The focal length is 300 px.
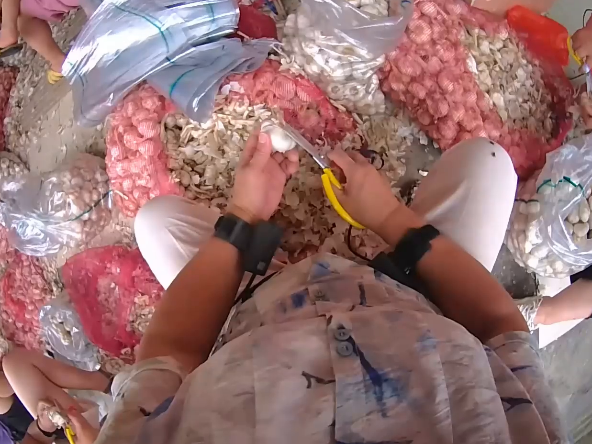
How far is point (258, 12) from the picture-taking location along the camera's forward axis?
79.1 cm

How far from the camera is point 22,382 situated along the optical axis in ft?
1.654

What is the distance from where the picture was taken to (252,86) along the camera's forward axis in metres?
0.697

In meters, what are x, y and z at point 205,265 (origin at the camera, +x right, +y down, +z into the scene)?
(-0.116, 0.056, 0.367)

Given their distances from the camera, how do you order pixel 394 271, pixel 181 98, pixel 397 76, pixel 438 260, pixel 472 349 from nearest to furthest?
1. pixel 472 349
2. pixel 438 260
3. pixel 394 271
4. pixel 181 98
5. pixel 397 76

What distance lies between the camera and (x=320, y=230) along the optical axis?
2.554 ft

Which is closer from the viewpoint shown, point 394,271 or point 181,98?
point 394,271

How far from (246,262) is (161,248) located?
17.0 cm

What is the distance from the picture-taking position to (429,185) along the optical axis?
0.448 meters

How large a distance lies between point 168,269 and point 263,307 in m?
0.215

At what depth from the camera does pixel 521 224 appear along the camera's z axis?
23.10 inches

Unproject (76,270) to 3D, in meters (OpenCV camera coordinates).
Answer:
(-0.935, 0.205, 0.996)

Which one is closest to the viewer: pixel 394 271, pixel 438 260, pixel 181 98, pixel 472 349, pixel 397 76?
pixel 472 349

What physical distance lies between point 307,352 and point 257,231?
0.668 feet

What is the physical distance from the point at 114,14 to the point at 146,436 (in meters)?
0.993

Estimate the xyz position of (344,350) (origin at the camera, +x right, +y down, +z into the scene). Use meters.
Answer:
(0.037, 0.093, 0.199)

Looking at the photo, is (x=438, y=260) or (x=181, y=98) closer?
(x=438, y=260)

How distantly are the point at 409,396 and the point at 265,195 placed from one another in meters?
0.323

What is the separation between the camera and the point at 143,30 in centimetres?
70.1

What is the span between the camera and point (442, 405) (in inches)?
5.77

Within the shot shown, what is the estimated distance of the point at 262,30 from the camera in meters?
0.836

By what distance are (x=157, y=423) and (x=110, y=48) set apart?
106.3 centimetres
